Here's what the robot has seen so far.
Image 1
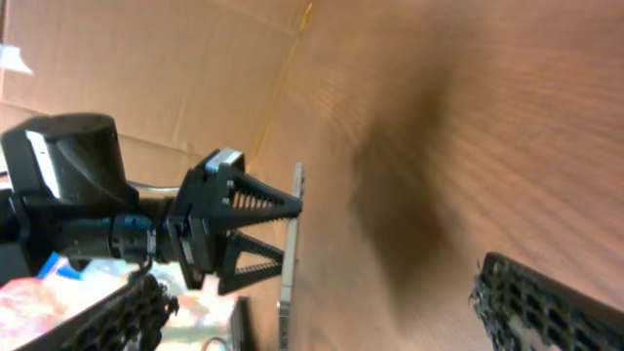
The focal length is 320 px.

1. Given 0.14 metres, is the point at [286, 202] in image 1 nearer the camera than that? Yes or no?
No.
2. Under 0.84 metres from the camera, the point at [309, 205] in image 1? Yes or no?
Yes.
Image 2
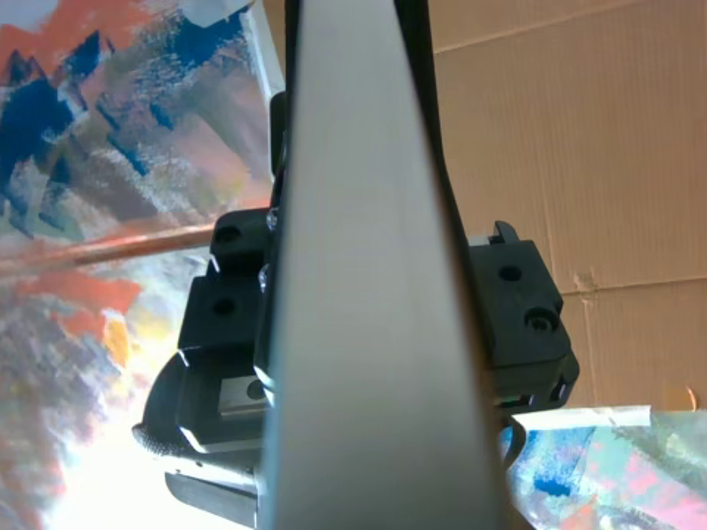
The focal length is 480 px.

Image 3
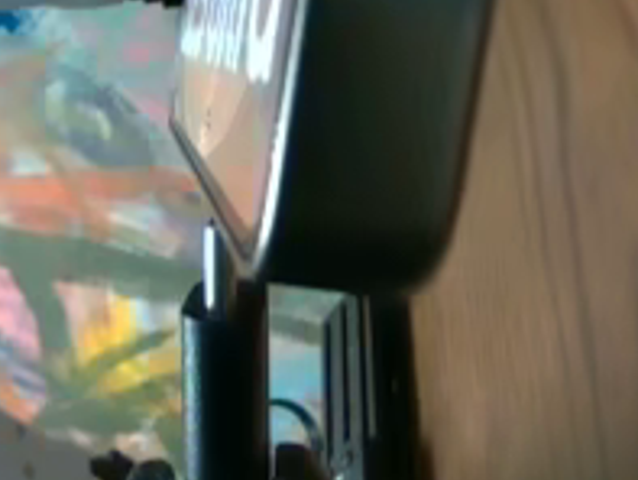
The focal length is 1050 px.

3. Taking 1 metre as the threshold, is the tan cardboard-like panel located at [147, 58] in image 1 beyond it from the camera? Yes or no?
No.
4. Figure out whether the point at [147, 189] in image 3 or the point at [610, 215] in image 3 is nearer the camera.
point at [610, 215] in image 3
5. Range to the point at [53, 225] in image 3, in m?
1.119
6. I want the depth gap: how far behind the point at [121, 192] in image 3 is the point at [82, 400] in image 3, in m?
0.264
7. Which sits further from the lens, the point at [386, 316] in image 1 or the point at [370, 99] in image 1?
point at [370, 99] in image 1
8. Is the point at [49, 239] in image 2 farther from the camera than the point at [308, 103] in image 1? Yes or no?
Yes.
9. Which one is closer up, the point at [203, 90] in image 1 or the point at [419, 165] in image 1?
point at [419, 165] in image 1
